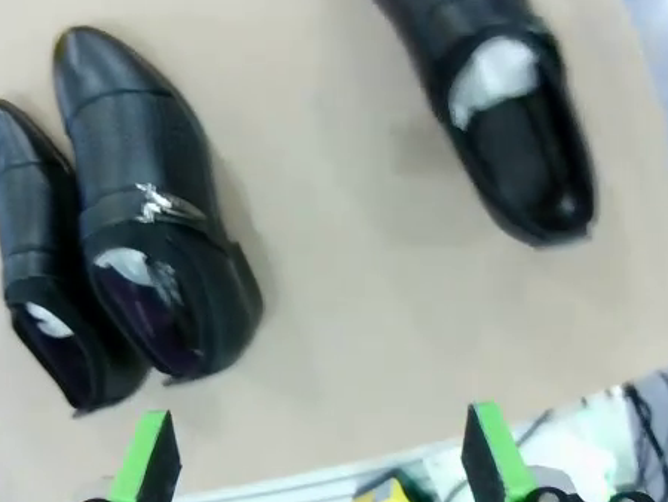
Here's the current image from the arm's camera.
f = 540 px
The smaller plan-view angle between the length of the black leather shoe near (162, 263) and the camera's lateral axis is 66°.
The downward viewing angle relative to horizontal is 67°.
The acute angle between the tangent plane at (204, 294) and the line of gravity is 36°.
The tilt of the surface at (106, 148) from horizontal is 27°.
